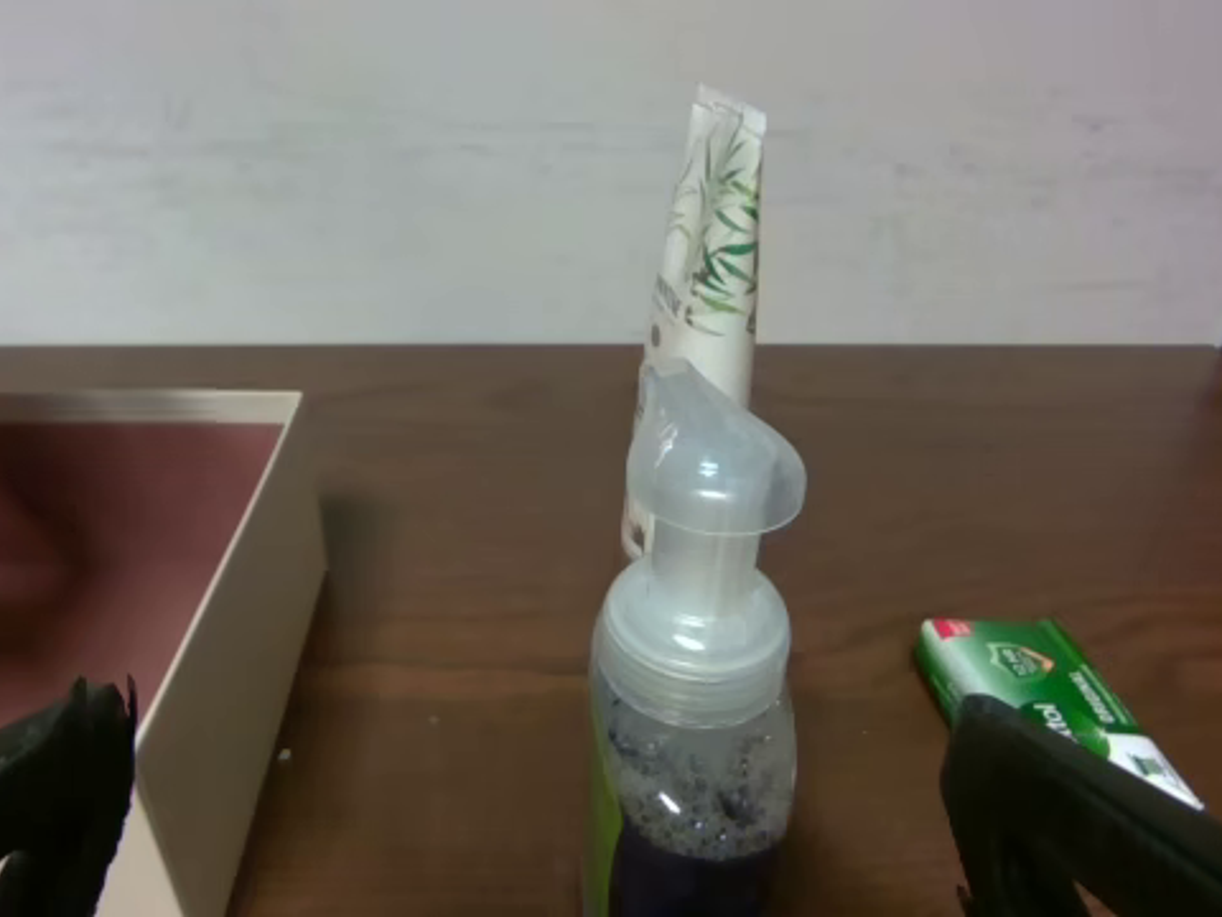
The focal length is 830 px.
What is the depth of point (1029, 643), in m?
0.309
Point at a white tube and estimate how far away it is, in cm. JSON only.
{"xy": [709, 255], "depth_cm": 27.1}
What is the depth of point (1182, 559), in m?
0.401
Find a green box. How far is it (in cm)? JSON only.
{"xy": [1039, 689], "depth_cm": 28.9}
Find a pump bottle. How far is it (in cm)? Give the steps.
Location: (698, 689)
Edge pixels: (594, 636), (790, 643)
Apparent size = √((790 - 594)² + (643 - 636)²) = 196 px
Real size ≈ 4.1 cm
Depth = focal length × real size / apparent size = 830 × 4.1 / 196 = 17.4 cm
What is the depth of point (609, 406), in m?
0.536
